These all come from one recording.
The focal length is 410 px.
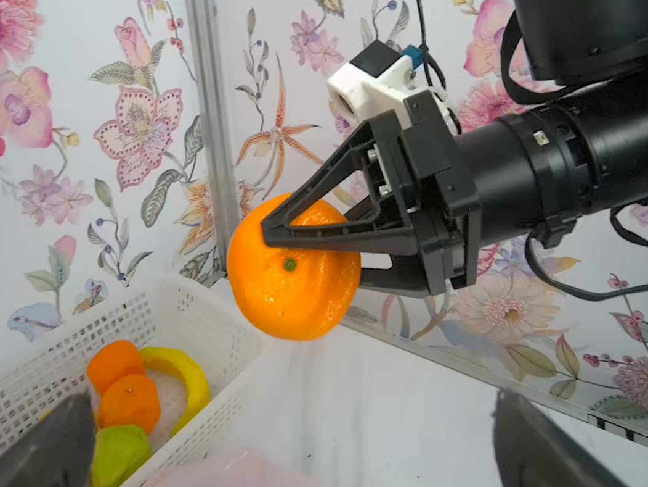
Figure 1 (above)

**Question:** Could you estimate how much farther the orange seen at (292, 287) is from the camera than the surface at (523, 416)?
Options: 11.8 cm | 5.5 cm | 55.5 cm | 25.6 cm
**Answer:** 11.8 cm

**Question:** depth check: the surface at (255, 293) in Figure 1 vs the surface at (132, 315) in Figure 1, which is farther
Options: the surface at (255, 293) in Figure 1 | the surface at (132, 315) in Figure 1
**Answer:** the surface at (132, 315) in Figure 1

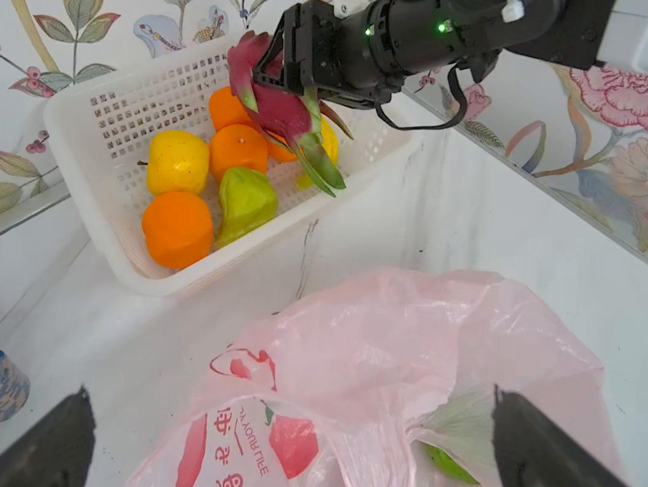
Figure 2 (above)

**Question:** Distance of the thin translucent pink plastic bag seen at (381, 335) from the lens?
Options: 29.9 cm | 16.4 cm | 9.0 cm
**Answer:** 29.9 cm

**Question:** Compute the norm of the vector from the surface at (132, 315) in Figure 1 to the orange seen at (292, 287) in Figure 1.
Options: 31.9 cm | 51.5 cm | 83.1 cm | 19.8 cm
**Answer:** 51.5 cm

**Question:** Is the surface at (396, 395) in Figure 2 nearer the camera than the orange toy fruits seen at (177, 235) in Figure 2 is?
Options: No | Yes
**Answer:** Yes

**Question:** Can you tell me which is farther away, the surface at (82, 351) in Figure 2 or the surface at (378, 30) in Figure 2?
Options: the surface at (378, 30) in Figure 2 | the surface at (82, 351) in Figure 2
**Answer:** the surface at (82, 351) in Figure 2

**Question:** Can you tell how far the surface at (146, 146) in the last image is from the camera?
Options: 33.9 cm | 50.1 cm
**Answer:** 50.1 cm

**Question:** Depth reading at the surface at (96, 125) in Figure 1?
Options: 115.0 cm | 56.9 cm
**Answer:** 56.9 cm

